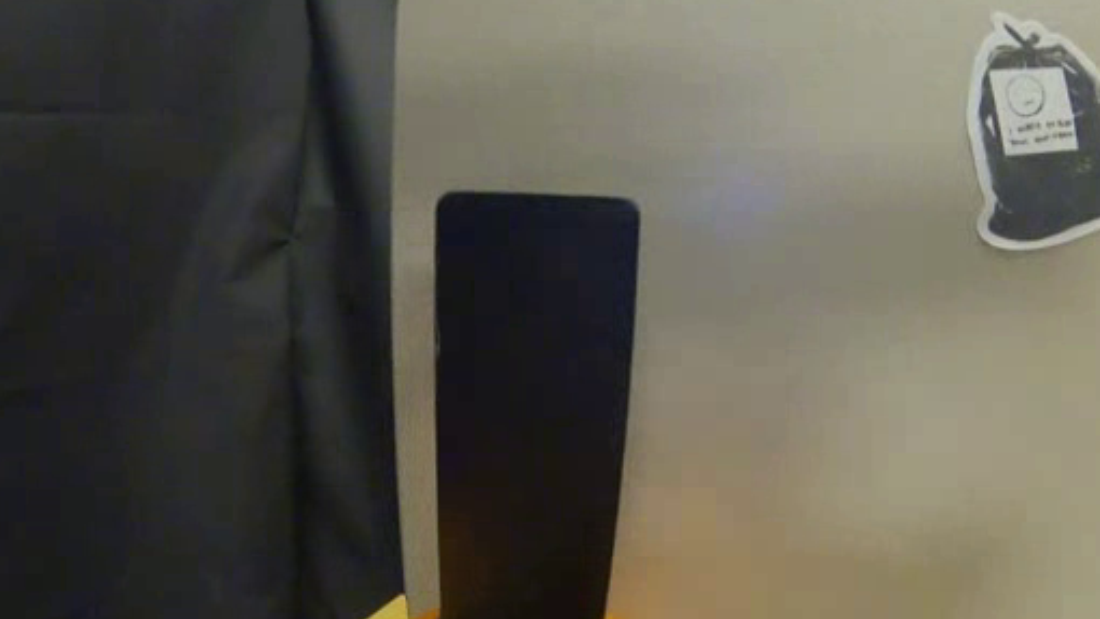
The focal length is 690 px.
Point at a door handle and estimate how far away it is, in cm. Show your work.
Pixel: (533, 471)
Opposite edges: (437, 485), (620, 492)
Apparent span = sqrt((620 - 437)**2 + (492 - 485)**2) = 183 px
Real span ~ 3.3 cm
Depth = focal length * real span / apparent span = 690 * 3.3 / 183 = 12.4 cm
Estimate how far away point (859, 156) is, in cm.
11.8
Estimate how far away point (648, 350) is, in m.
0.14
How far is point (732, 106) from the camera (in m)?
0.13
